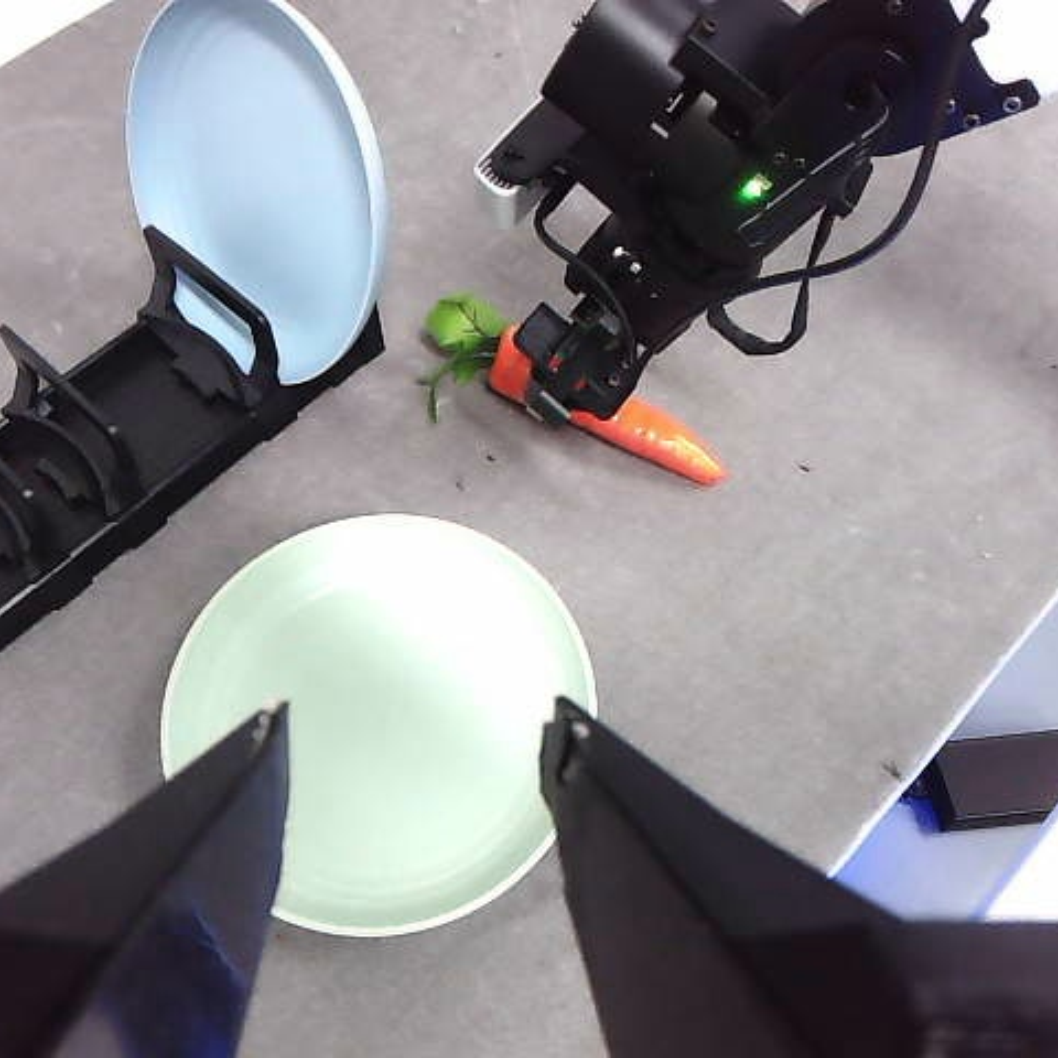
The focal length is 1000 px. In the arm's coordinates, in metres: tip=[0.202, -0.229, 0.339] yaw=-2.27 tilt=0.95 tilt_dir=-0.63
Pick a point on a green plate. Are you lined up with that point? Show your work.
Green plate: pixel (419, 651)
Going straight down, the gripper lands at: (497, 1049)
Error right in the image ≈ -0.030 m
Error up in the image ≈ 0.173 m
Image right, in the arm's axes = (cos(yaw), sin(yaw)) = (cos(-2.27), sin(-2.27)) = (-0.644, -0.765)
Image up, in the arm's axes = (-sin(yaw), cos(yaw)) = (0.765, -0.644)
Move = error right × image right + error up × image up = -0.030 × (-0.644, -0.765) + 0.173 × (0.765, -0.644) = (0.152, -0.088) m
Target = tip + move = (0.202, -0.229) + (0.152, -0.088) = (0.354, -0.317) m
Distance to move = √(0.152² + (-0.088)²) = 0.176 m
Lined up (within 0.02 m)? 0.176 ≥ 0.02, so no
